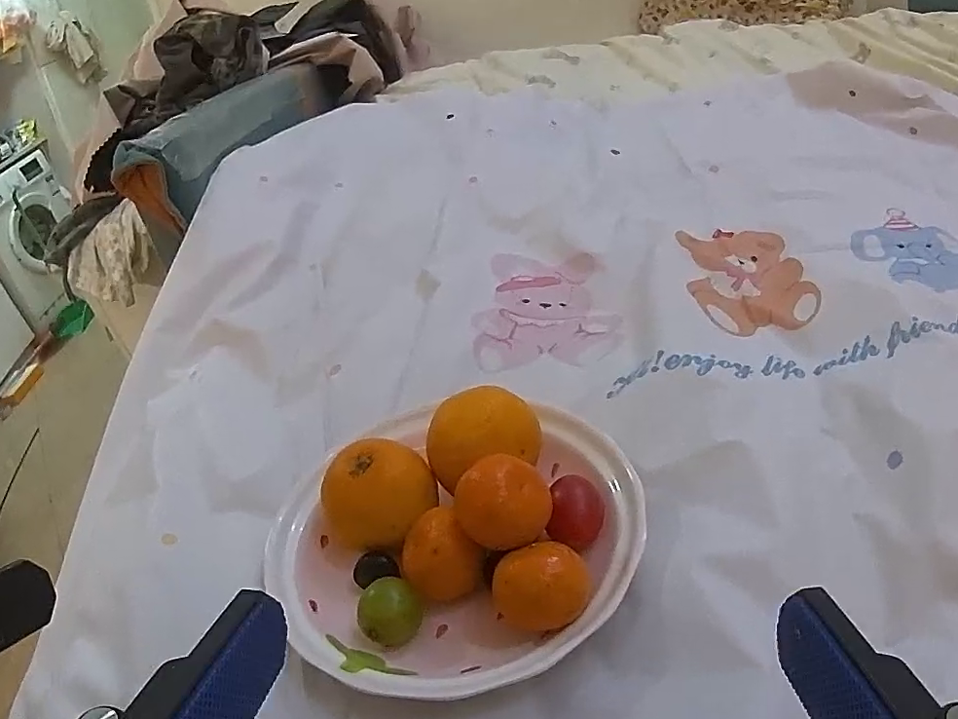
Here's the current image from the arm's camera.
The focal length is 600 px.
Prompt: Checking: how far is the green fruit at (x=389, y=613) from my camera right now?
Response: Estimated at 0.263 metres.

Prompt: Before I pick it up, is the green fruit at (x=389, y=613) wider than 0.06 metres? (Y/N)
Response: N

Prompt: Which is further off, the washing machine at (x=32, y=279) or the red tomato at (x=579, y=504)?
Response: The washing machine is more distant.

